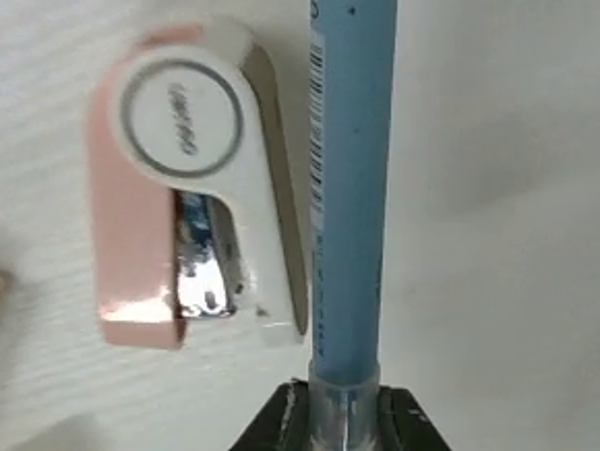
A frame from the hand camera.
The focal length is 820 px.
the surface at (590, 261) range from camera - 7 in.
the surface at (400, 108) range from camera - 7 in.
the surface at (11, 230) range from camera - 7 in.
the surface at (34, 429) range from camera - 8 in.
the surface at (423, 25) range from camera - 6 in.
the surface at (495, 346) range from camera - 7 in.
